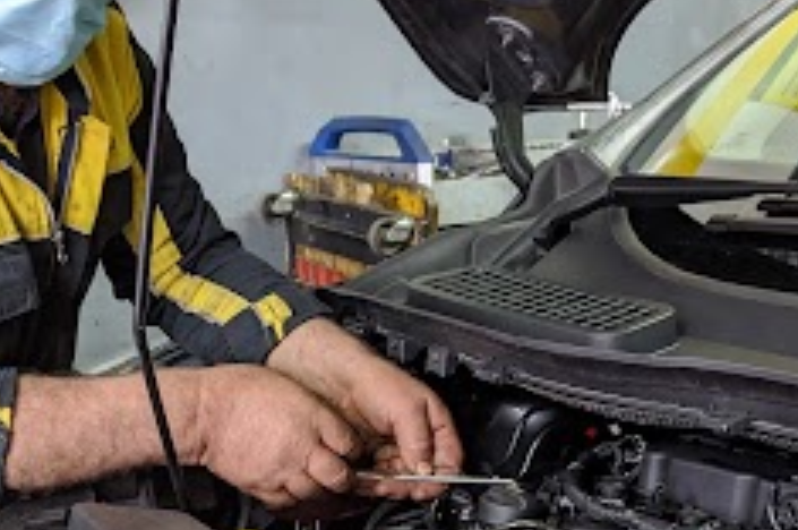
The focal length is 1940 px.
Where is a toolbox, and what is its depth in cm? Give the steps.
Position in the image: (358, 198)
Edge pixels: (293, 273), (415, 130)
Size in the image = √((415 − 293)² + (273 − 130)²) = 188 px
True size ≈ 33.6 cm
Depth = focal length × true size / size in the image = 1940 × 33.6 / 188 = 346.7 cm
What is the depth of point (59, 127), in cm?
225.7
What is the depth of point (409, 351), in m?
1.993
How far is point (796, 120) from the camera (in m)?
2.017
